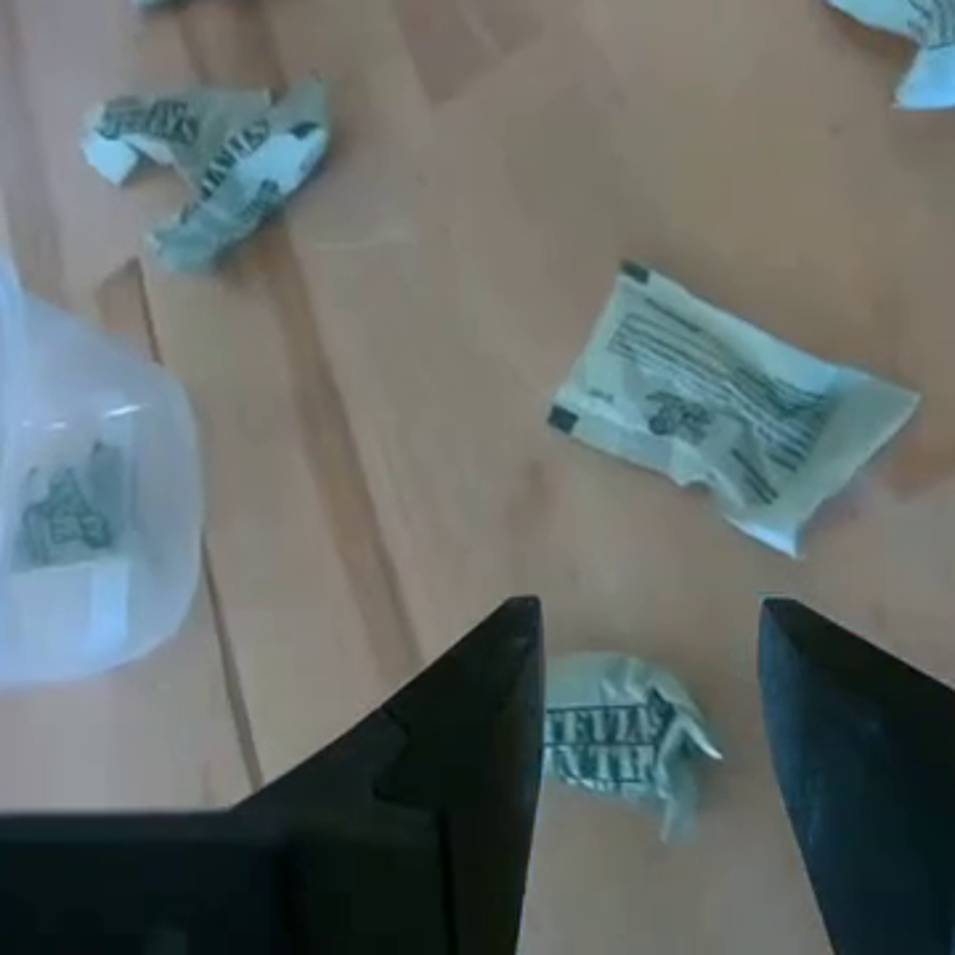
A curtain is raised over the photo from its bottom edge. Which of the flatter packet at (728, 407) or the crumpled pale-green packet at (616, 744) gets covered first?
[A] the flatter packet [B] the crumpled pale-green packet
B
If the robot shifts sideways to the camera's right, does it go away from or toward the flatter packet at (728, 407)?
[A] toward [B] away from
A
